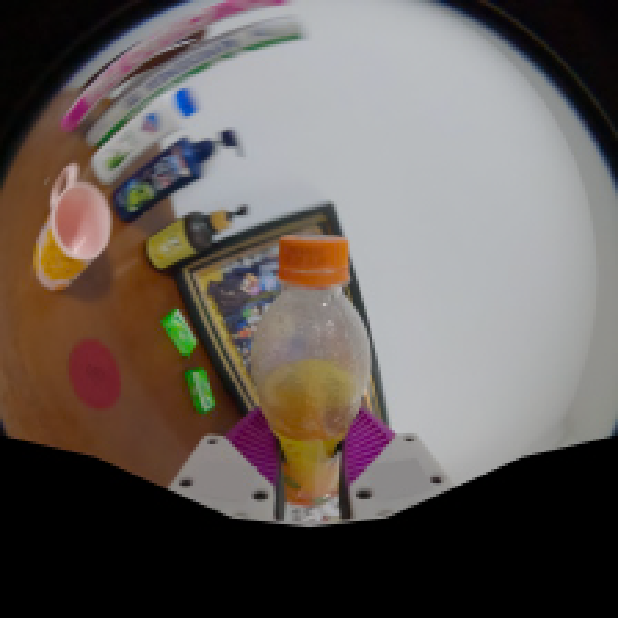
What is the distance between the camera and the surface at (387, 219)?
0.494 m
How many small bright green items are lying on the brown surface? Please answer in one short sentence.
There are two small bright green items.
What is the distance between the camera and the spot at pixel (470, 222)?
0.481 m
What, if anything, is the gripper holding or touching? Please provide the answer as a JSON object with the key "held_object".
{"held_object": "clear plastic bottle with an orange cap"}
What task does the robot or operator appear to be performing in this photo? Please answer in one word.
Grasping
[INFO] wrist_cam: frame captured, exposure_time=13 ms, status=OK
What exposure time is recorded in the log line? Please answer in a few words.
13 ms
